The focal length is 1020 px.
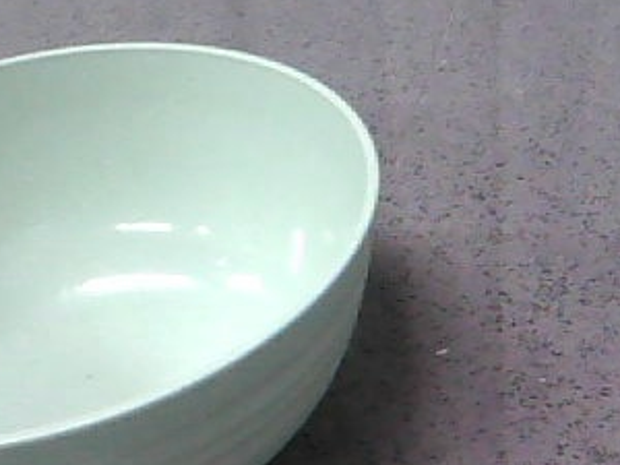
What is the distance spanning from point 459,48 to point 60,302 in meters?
0.28

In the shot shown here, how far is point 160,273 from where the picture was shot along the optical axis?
0.40 meters

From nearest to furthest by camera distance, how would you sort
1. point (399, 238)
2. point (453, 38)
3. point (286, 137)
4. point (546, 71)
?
1. point (286, 137)
2. point (399, 238)
3. point (546, 71)
4. point (453, 38)

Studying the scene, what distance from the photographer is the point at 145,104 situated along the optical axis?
15.47 inches

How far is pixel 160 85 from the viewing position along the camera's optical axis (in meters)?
0.39

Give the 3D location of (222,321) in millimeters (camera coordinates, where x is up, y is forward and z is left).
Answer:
(-33, 382, 33)

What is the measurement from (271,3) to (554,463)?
399 mm

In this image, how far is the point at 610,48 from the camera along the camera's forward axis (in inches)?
21.85

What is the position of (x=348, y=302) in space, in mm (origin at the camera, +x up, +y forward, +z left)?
(-20, 287, -11)

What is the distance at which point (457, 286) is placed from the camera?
0.41 metres

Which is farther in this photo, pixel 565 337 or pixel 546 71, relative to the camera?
pixel 546 71

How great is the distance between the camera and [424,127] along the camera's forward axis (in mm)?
509

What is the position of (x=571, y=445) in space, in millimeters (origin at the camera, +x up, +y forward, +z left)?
(-71, 333, -88)

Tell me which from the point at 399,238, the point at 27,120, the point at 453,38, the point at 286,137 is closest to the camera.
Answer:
the point at 286,137

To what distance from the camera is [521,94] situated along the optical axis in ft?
1.72

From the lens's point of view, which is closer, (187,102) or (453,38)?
(187,102)

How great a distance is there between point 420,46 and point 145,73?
0.23 m

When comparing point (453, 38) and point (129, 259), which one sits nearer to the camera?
point (129, 259)

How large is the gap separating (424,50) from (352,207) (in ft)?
0.91

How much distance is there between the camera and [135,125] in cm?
39.7

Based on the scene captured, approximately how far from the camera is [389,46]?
0.58 m

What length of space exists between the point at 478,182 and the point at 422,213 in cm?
3.5

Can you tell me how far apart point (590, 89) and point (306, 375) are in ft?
1.00
